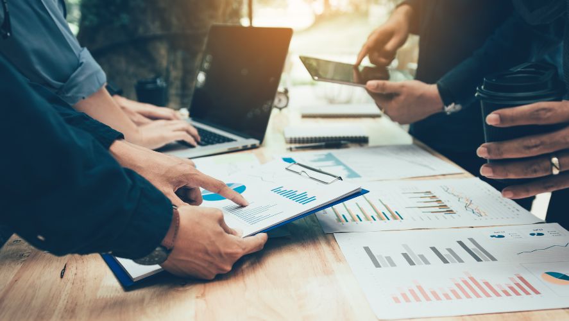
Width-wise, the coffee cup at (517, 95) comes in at 9.5 cm.
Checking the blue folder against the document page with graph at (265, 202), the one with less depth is the blue folder.
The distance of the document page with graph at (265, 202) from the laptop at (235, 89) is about 40.3 cm.
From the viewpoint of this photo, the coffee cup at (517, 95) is 55.0 cm away.
